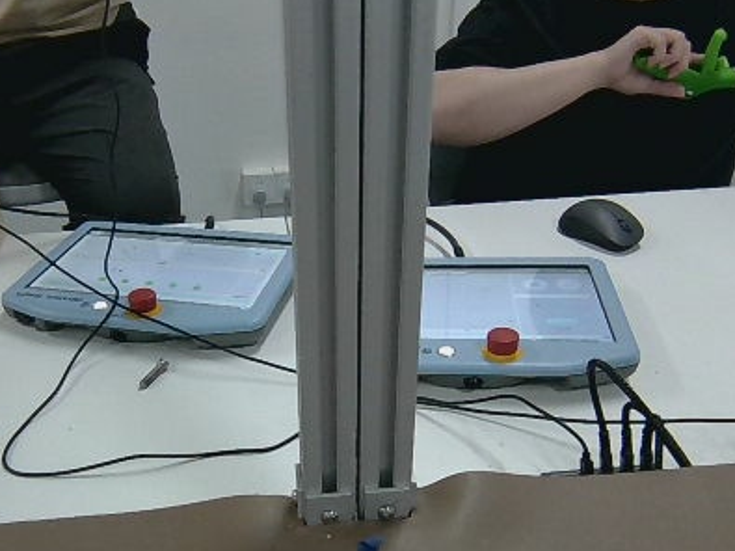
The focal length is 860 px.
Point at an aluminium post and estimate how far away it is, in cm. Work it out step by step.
Pixel: (345, 237)
Opposite edges: (294, 241), (423, 241)
Span in the image = 423 - 294 = 129 px
Real span ~ 6.1 cm
Depth = focal length * real span / span in the image = 860 * 6.1 / 129 = 40.7 cm
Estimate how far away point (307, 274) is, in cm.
41.3
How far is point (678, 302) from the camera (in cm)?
93.0
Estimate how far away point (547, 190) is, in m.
1.30
